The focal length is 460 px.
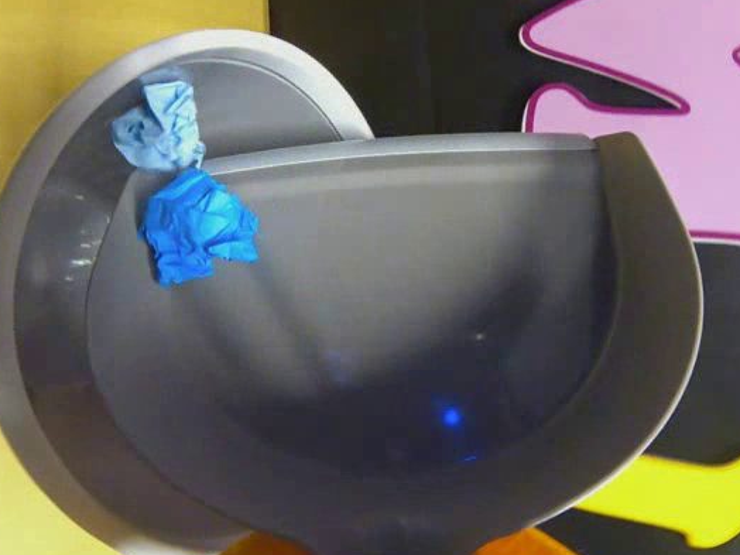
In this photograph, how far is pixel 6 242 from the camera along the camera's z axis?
0.323 ft

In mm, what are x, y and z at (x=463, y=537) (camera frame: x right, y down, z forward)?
(25, 79, 100)

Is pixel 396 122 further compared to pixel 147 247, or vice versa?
pixel 396 122

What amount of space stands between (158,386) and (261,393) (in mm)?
38

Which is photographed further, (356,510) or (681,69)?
(681,69)

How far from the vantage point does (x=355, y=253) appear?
17.1 centimetres

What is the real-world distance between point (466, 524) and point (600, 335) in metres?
0.09

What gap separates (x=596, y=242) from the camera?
0.16m

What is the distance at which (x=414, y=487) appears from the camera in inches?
5.06

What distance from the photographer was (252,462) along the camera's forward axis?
134 mm

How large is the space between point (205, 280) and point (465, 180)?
111 mm

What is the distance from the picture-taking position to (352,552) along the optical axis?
9.7cm

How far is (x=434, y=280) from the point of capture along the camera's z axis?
16.7 cm

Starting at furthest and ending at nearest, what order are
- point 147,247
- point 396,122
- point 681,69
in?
1. point 396,122
2. point 681,69
3. point 147,247

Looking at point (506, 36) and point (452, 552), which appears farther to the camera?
point (506, 36)

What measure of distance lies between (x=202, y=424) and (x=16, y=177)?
0.11 meters

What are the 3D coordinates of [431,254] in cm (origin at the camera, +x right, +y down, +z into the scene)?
(2.3, -1.0, 16.8)

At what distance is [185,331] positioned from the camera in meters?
0.17

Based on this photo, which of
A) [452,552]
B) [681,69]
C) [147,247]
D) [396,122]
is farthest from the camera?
[396,122]

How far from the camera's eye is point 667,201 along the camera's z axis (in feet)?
0.45

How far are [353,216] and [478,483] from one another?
4.61 inches

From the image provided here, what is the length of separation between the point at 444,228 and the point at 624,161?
0.08m

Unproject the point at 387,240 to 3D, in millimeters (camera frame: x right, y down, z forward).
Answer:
(7, -16, 170)
